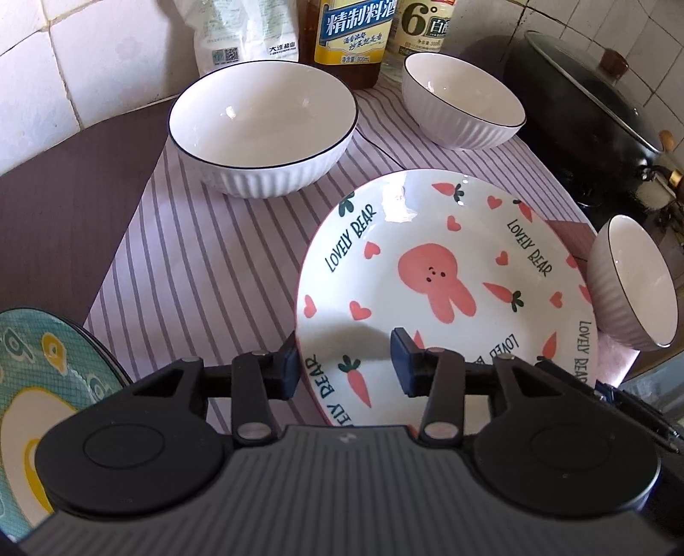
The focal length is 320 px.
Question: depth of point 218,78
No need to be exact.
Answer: roughly 189 mm

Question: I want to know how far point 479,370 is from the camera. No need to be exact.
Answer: roughly 89 mm

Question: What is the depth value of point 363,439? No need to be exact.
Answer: roughly 59 mm

